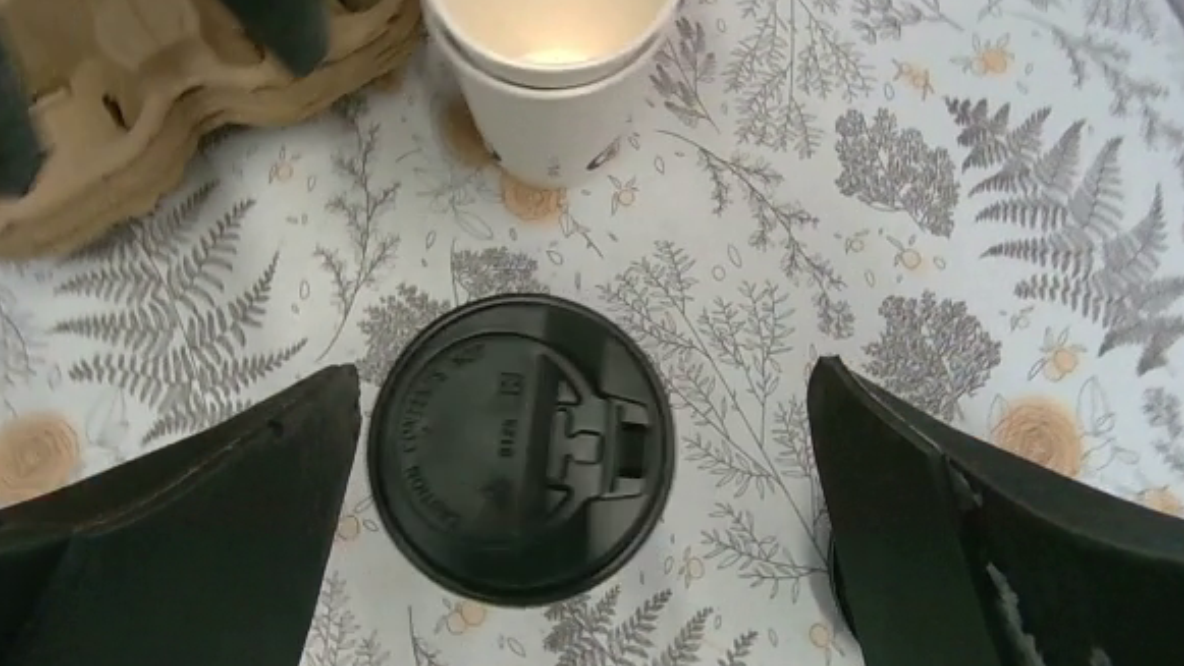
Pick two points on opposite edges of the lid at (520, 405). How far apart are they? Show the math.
Real span ≈ 8.6 cm
Opposite edges: (520, 296), (520, 605)
Span in the image = 605 − 296 = 309 px
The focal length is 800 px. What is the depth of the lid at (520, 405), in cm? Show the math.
Distance = focal length × real span ÷ span in the image = 800 × 8.6 ÷ 309 = 22.3 cm
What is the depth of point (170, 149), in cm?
30.7
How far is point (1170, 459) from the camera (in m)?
0.348
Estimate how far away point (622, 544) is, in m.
0.216
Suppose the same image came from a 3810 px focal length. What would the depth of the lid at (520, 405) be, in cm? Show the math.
Distance = focal length × real span ÷ span in the image = 3810 × 8.6 ÷ 309 = 106.0 cm
